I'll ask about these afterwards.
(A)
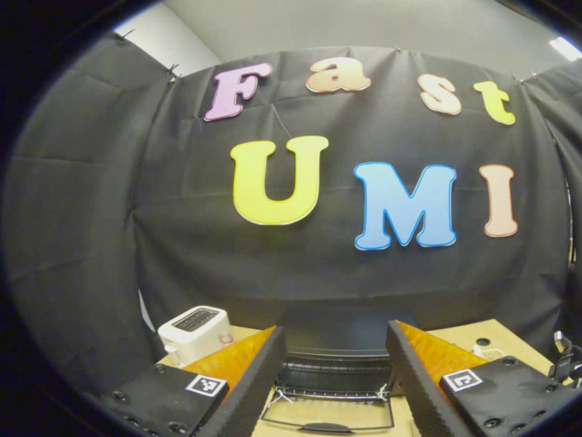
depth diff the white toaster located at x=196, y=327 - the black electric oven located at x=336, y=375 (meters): 0.072
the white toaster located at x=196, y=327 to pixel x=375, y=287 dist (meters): 0.571
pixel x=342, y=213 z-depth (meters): 0.699
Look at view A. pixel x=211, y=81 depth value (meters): 0.832
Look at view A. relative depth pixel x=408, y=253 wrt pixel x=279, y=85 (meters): -0.113
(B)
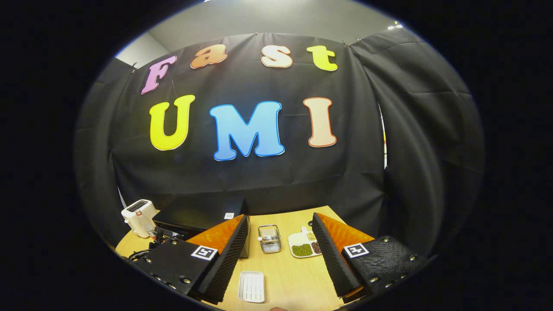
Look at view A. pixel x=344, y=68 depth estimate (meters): 0.686
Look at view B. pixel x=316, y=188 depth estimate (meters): 0.707
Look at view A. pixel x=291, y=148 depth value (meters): 0.738
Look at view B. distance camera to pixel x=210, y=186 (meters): 0.626
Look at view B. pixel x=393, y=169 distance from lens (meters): 0.608
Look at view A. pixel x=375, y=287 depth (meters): 0.660
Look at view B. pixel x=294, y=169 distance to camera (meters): 0.684
